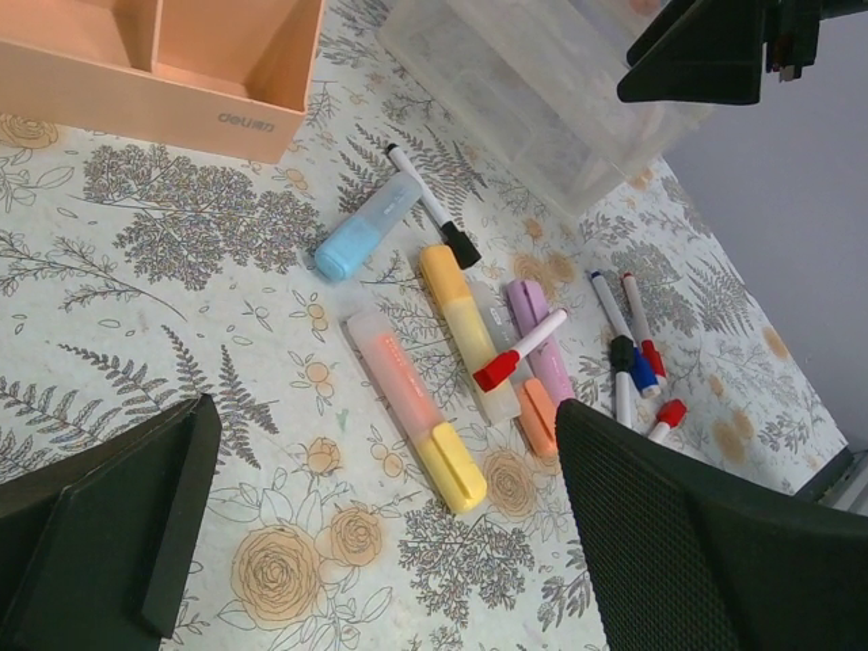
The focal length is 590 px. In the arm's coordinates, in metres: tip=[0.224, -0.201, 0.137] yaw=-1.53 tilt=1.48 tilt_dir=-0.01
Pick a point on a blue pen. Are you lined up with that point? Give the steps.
Blue pen: pixel (343, 251)
Going straight down, the gripper lands at: (225, 525)
Offset right in the picture ≈ 0.035 m
Offset up in the picture ≈ 0.149 m
Picture right, in the arm's axes = (cos(yaw), sin(yaw)) = (cos(-1.53), sin(-1.53)) = (0.041, -0.999)
Picture up, in the arm's axes = (-sin(yaw), cos(yaw)) = (0.999, 0.041)
Move = offset right · picture right + offset up · picture up = 0.035 · (0.041, -0.999) + 0.149 · (0.999, 0.041) = (0.150, -0.029) m
Target = tip + move = (0.224, -0.201) + (0.150, -0.029) = (0.374, -0.230) m
Distance to move = √(0.150² + (-0.029)²) = 0.153 m
Lined up (within 0.02 m)? 0.153 ≥ 0.02, so no
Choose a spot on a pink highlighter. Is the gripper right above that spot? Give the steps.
Pink highlighter: pixel (526, 294)
Going straight down, the gripper lands at: (225, 525)
Offset right in the picture ≈ 0.176 m
Offset up in the picture ≈ 0.177 m
Picture right, in the arm's axes = (cos(yaw), sin(yaw)) = (cos(-1.53), sin(-1.53)) = (0.041, -0.999)
Picture up, in the arm's axes = (-sin(yaw), cos(yaw)) = (0.999, 0.041)
Move = offset right · picture right + offset up · picture up = 0.176 · (0.041, -0.999) + 0.177 · (0.999, 0.041) = (0.184, -0.169) m
Target = tip + move = (0.224, -0.201) + (0.184, -0.169) = (0.408, -0.370) m
Distance to move = √(0.184² + (-0.169)²) = 0.250 m
Lined up (within 0.02 m)? 0.250 ≥ 0.02, so no
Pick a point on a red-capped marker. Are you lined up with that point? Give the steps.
Red-capped marker: pixel (670, 414)
Going straight down, the gripper lands at: (225, 525)
Offset right in the picture ≈ 0.317 m
Offset up in the picture ≈ 0.125 m
Picture right, in the arm's axes = (cos(yaw), sin(yaw)) = (cos(-1.53), sin(-1.53)) = (0.041, -0.999)
Picture up, in the arm's axes = (-sin(yaw), cos(yaw)) = (0.999, 0.041)
Move = offset right · picture right + offset up · picture up = 0.317 · (0.041, -0.999) + 0.125 · (0.999, 0.041) = (0.138, -0.312) m
Target = tip + move = (0.224, -0.201) + (0.138, -0.312) = (0.362, -0.513) m
Distance to move = √(0.138² + (-0.312)²) = 0.341 m
Lined up (within 0.02 m)? 0.341 ≥ 0.02, so no
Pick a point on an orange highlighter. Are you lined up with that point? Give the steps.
Orange highlighter: pixel (459, 480)
Going straight down, the gripper lands at: (225, 525)
Offset right in the picture ≈ 0.108 m
Offset up in the picture ≈ 0.034 m
Picture right, in the arm's axes = (cos(yaw), sin(yaw)) = (cos(-1.53), sin(-1.53)) = (0.041, -0.999)
Picture up, in the arm's axes = (-sin(yaw), cos(yaw)) = (0.999, 0.041)
Move = offset right · picture right + offset up · picture up = 0.108 · (0.041, -0.999) + 0.034 · (0.999, 0.041) = (0.038, -0.106) m
Target = tip + move = (0.224, -0.201) + (0.038, -0.106) = (0.262, -0.307) m
Distance to move = √(0.038² + (-0.106)²) = 0.113 m
Lined up (within 0.02 m)? 0.113 ≥ 0.02, so no
